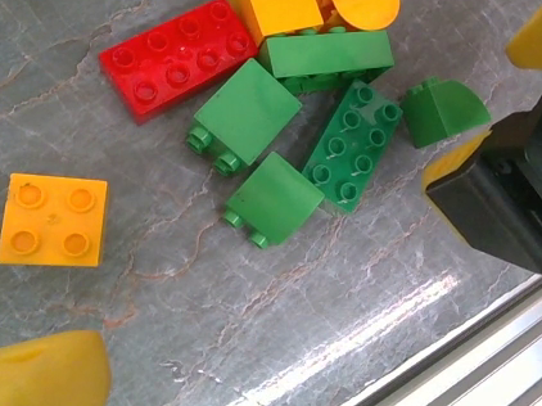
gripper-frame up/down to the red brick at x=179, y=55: Up by 18 mm.
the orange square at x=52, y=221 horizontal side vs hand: Left.
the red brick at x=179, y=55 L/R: Left.
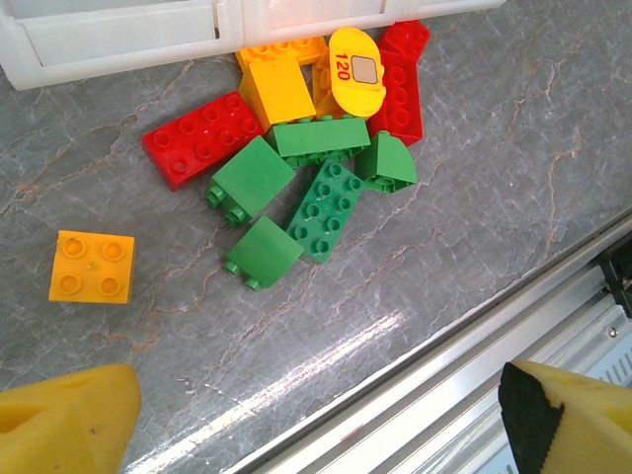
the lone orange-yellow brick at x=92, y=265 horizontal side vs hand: Left.
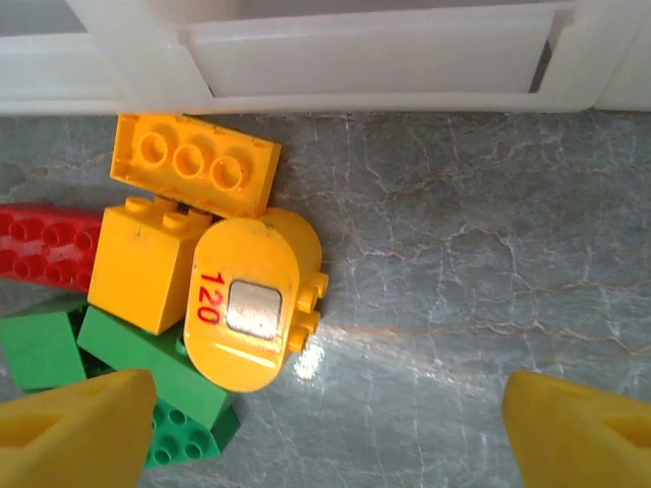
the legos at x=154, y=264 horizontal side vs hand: Left.
